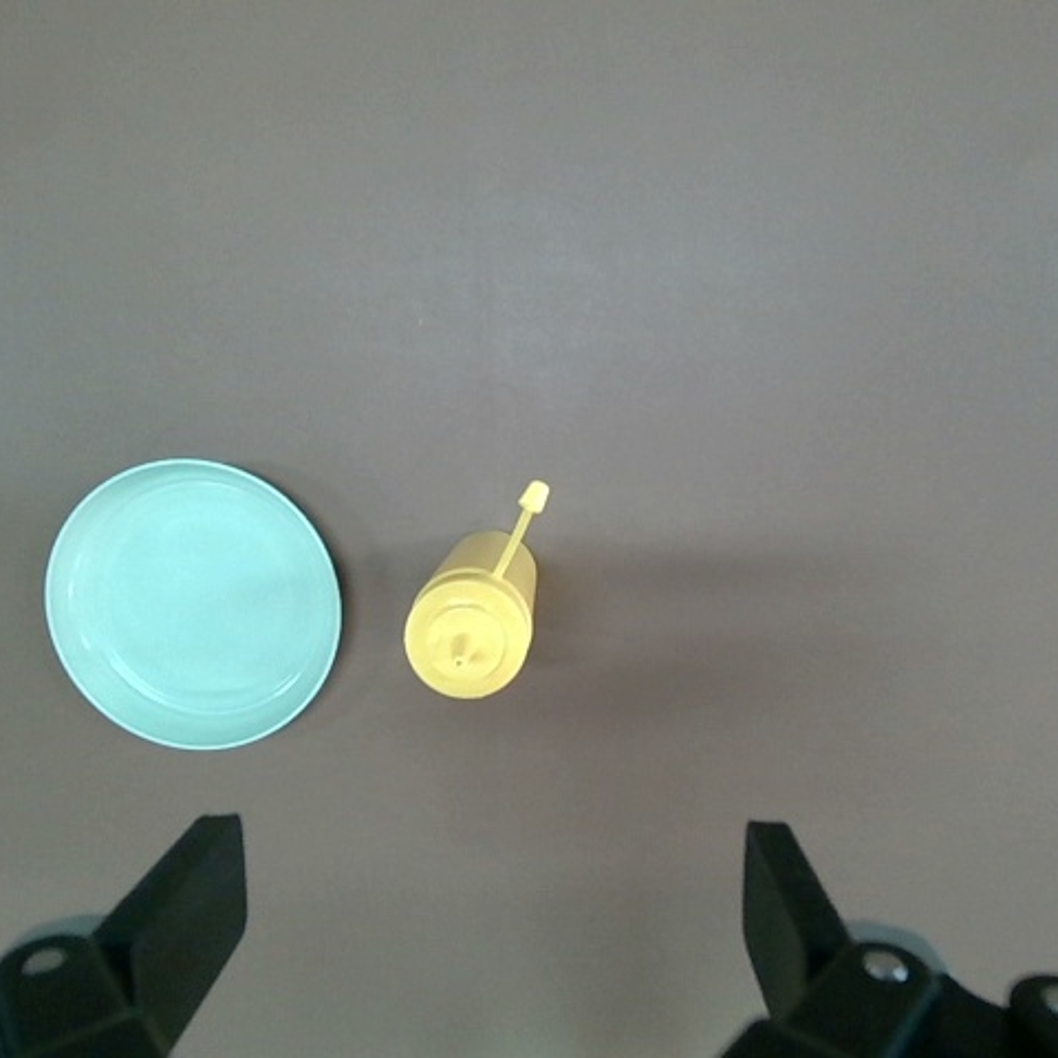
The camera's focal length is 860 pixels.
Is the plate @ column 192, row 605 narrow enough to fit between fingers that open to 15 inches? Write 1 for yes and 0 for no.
1
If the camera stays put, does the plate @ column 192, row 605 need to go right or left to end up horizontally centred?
right
